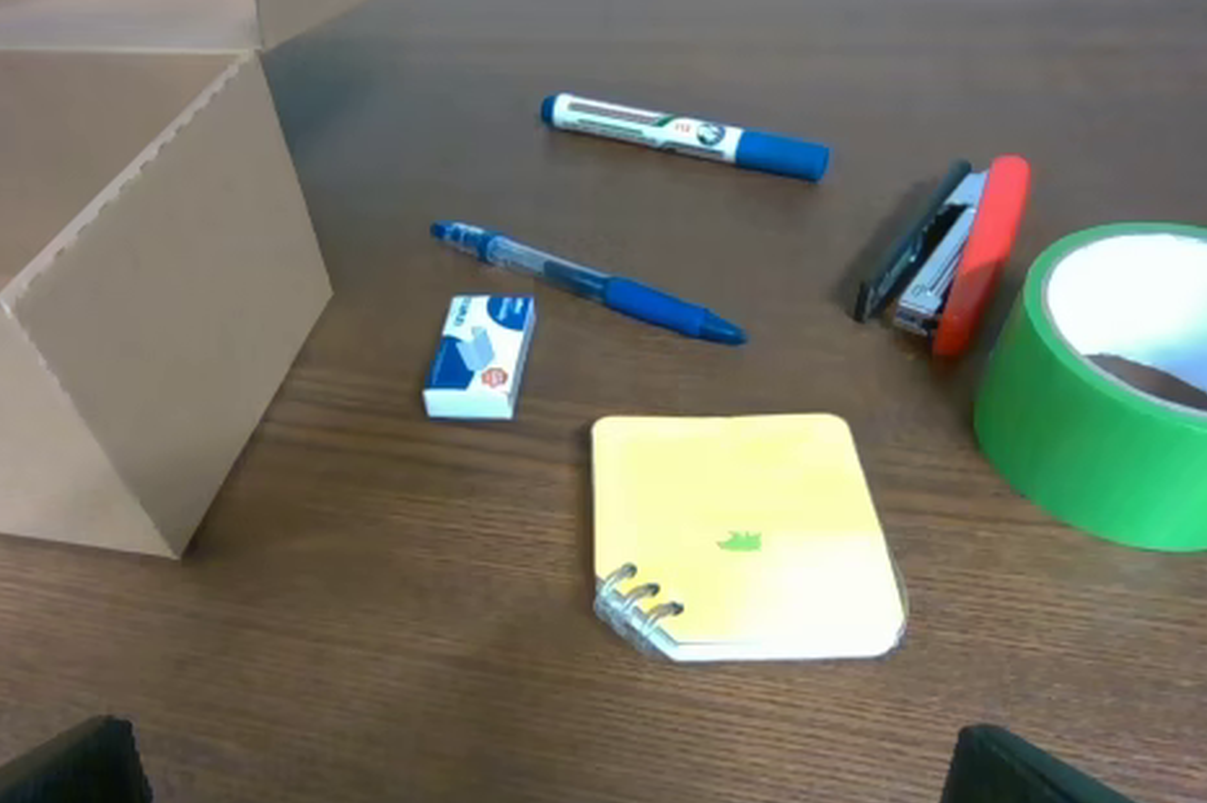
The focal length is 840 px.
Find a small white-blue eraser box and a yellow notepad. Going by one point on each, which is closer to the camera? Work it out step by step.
Small white-blue eraser box: at (477, 371), depth ≈ 28.9 cm
Yellow notepad: at (736, 514), depth ≈ 24.5 cm
Compare the depths: 24.5 < 28.9
Closer: yellow notepad
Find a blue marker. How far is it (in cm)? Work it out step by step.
Location: (757, 151)
Edge pixels: (542, 105), (826, 164)
Apparent span = √((826 - 542)² + (164 - 105)²) = 290 px
Physical span ≈ 14.1 cm
Distance = focal length × physical span / apparent span = 840 × 14.1 / 290 = 40.8 cm
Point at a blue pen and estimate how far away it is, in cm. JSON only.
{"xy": [620, 294], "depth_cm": 31.9}
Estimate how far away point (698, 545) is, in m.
0.24
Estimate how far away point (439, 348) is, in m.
0.30
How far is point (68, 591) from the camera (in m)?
0.26
